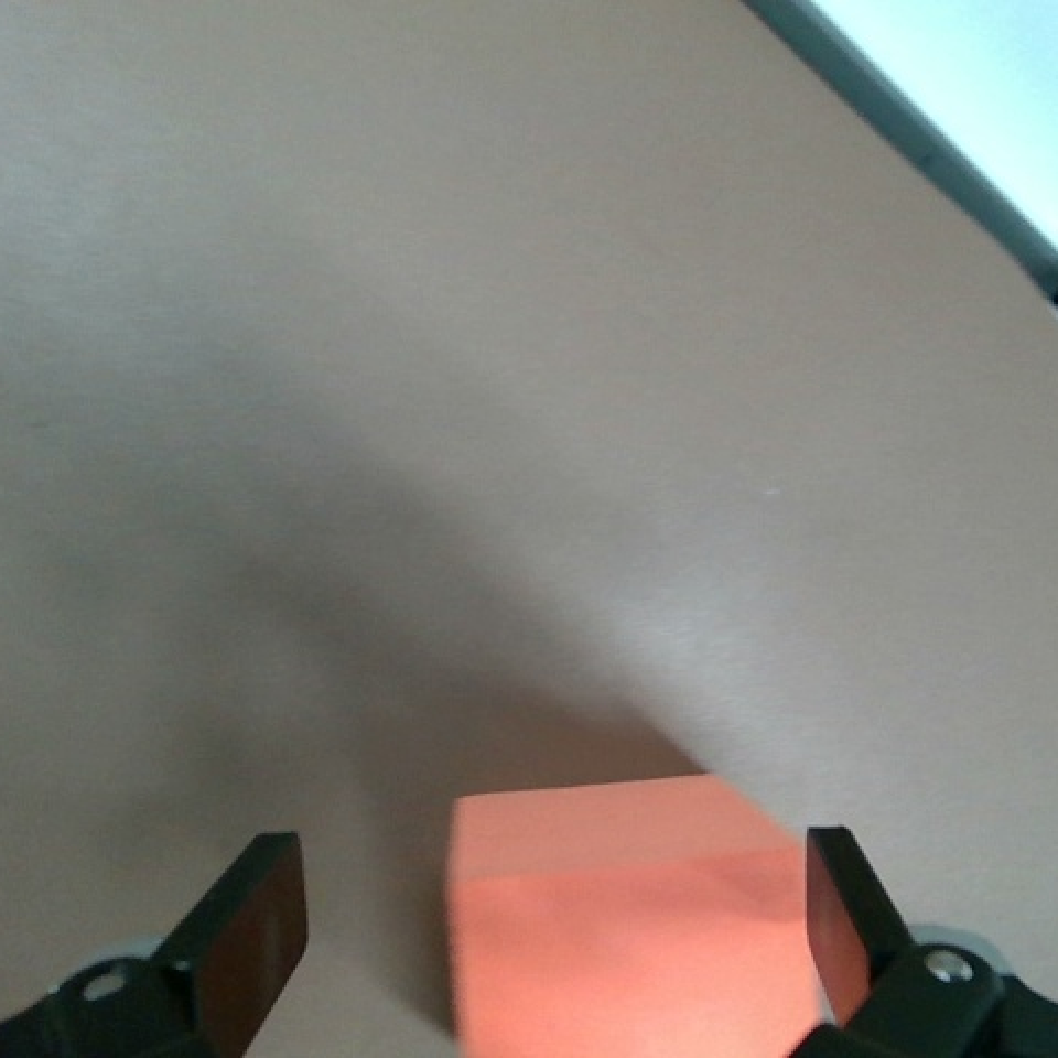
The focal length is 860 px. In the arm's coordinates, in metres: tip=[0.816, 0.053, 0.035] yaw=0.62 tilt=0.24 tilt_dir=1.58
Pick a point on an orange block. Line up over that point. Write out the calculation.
Orange block: pixel (624, 913)
Going straight down, the gripper lands at: (557, 842)
Error right in the image ~ 0.010 m
Error up in the image ~ -0.007 m
Image right, in the arm's axes = (cos(yaw), sin(yaw)) = (cos(0.62), sin(0.62)) = (0.814, 0.581)
Image up, in the arm's axes = (-sin(yaw), cos(yaw)) = (-0.581, 0.814)
Move = error right * image right + error up * image up = 0.010 * (0.814, 0.581) + (-0.007) * (-0.581, 0.814) = (0.012, 0.000) m
New position = tip + move = (0.816, 0.053) + (0.012, 0.000) = (0.828, 0.053) m
Distance to move = sqrt(0.012**2 + 0.000**2) = 0.012 m
Lined up before the move (within 0.02 m)? 0.012 < 0.02, so yes
